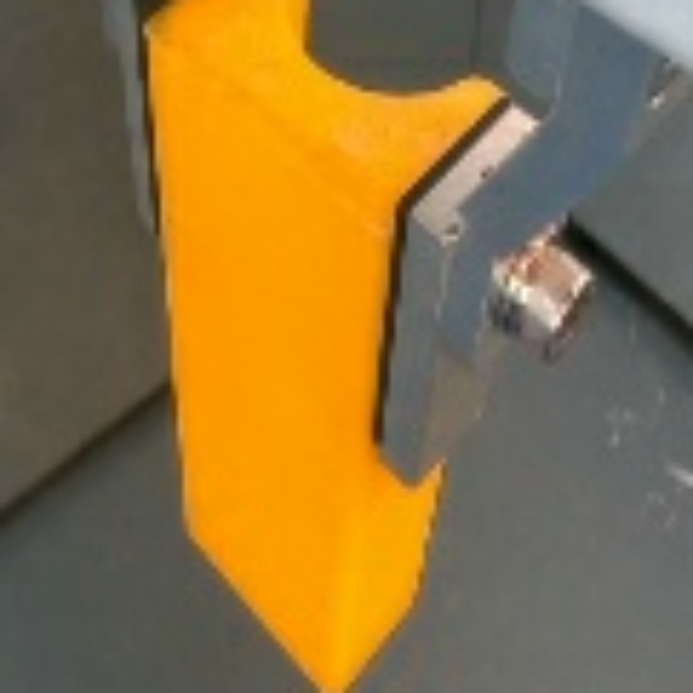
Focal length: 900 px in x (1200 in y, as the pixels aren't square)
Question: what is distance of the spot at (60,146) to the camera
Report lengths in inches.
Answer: 10.5

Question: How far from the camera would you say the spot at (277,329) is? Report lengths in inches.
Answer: 5.5

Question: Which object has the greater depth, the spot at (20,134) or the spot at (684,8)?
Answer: spot at (20,134)

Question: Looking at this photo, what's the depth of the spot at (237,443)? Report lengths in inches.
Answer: 6.3

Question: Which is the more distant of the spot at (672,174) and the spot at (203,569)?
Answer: spot at (672,174)

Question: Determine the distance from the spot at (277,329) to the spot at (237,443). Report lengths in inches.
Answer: 1.1

